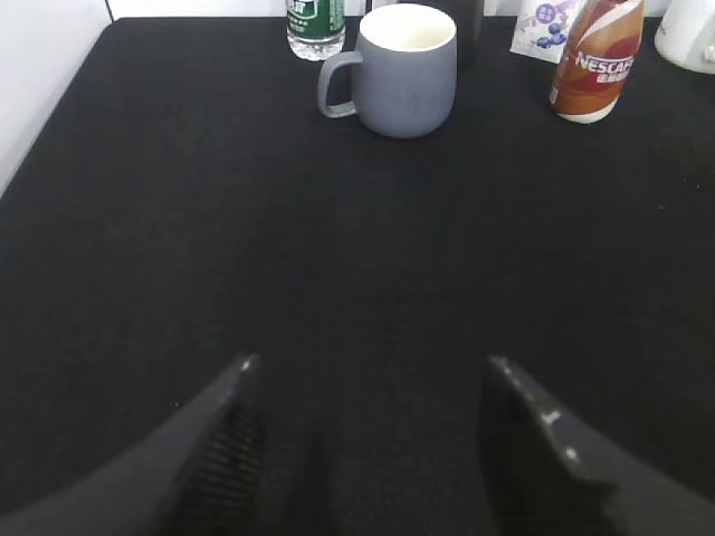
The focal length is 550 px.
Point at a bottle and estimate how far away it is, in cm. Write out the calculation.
Position in the image: (607, 32)
Edge pixels: (566, 46), (630, 69)
Span in the image = sqrt((630 - 566)**2 + (69 - 46)**2) = 68 px
Physical span ~ 5.6 cm
Distance = focal length * physical span / span in the image = 550 * 5.6 / 68 = 45.3 cm
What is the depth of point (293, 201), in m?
0.422
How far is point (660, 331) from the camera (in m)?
0.346
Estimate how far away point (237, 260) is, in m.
0.380
